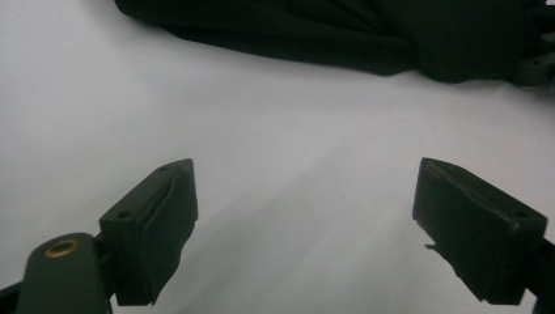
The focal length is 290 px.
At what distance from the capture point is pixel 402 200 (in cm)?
14.5

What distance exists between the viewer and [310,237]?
12.9cm

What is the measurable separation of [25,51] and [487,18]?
27.8cm

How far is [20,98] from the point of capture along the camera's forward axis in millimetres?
146

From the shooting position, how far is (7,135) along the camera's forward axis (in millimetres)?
135

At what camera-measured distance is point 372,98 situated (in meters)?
0.18

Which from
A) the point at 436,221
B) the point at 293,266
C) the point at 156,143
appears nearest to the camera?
the point at 436,221

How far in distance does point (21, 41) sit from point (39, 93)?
0.05 meters

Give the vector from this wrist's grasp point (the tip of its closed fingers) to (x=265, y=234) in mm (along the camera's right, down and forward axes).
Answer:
(-15, 27, 13)

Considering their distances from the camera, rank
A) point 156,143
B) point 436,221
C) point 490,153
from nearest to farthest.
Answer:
point 436,221
point 156,143
point 490,153

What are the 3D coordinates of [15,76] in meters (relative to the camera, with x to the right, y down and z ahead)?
(-0.142, -0.044, 0.153)

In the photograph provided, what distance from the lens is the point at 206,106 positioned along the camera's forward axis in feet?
0.52

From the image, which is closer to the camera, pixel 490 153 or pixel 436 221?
pixel 436 221

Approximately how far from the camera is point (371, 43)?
0.18m

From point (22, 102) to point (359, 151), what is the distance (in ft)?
0.59

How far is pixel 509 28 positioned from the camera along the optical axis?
17.9cm

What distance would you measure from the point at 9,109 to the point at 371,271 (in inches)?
7.57

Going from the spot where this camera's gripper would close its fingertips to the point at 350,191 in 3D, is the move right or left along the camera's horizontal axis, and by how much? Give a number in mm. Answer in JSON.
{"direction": "right", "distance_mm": 27}

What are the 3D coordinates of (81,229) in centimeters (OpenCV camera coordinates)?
(-8.2, 3.0, 11.8)

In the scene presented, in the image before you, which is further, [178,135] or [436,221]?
[178,135]

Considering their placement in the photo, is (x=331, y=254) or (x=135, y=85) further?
(x=135, y=85)

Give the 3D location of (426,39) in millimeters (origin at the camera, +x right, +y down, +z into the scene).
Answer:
(96, -76, 183)

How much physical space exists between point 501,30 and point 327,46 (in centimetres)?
11.1

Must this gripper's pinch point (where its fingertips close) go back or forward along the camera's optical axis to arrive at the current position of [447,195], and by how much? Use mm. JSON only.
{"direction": "back", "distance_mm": 32}

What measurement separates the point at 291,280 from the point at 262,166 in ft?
0.18

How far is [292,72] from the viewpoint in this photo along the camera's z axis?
182mm

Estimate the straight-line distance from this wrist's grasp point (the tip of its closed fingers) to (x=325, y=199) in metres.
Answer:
0.03
